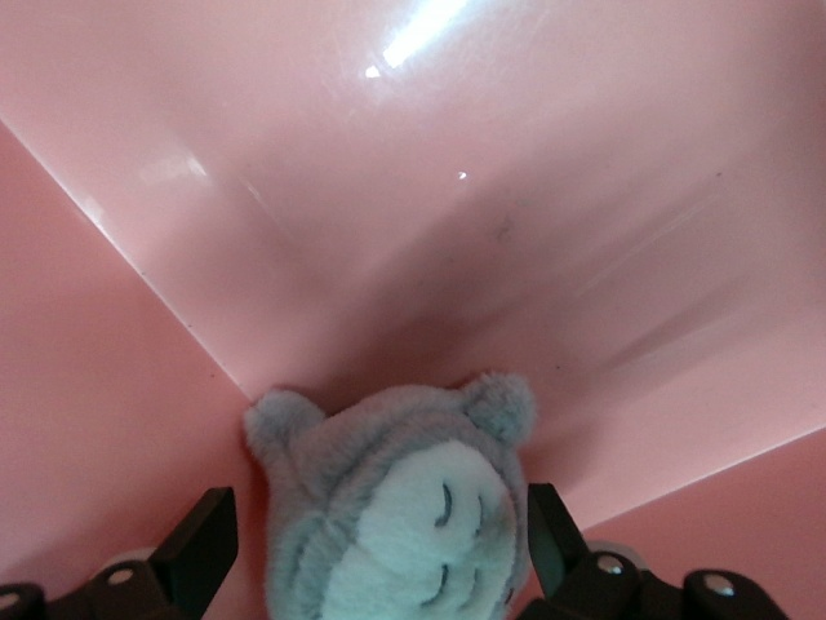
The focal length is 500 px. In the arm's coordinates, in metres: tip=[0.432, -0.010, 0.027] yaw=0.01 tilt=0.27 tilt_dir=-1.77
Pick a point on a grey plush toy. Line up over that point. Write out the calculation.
Grey plush toy: pixel (396, 523)
Where the gripper would land: (383, 493)
Gap right in the picture ~ 0.006 m
Gap up in the picture ~ 0.012 m (measured parallel to the ground, though from here the point appears below the landing spot)
Picture right, in the arm's axes = (cos(yaw), sin(yaw)) = (cos(0.01), sin(0.01)) = (1.000, 0.010)
Picture up, in the arm's axes = (-sin(yaw), cos(yaw)) = (-0.010, 1.000)
Move = gap right * picture right + gap up * picture up = 0.006 * (1.000, 0.010) + 0.012 * (-0.010, 1.000) = (0.006, 0.012) m
Target = tip + move = (0.432, -0.010) + (0.006, 0.012) = (0.438, 0.002) m
Length of the move = sqrt(0.006**2 + 0.012**2) = 0.013 m
Lined up already (within 0.02 m)? 0.013 < 0.02, so yes
